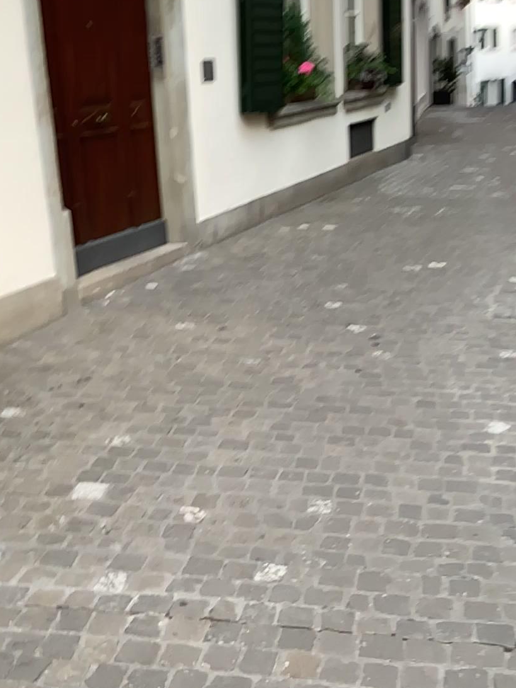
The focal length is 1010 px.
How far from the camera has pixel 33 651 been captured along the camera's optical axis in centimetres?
253

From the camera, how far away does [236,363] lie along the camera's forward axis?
4.59m

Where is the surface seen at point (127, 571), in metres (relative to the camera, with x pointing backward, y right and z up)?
(-2.90, -0.37, -0.66)

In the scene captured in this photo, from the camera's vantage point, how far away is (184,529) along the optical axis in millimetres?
3143

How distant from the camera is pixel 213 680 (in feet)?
7.91

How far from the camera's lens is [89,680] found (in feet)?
7.93

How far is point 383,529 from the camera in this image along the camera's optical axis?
10.2ft

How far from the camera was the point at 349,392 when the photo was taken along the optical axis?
4234mm

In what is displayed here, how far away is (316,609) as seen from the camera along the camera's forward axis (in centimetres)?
269

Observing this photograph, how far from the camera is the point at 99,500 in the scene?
3341mm
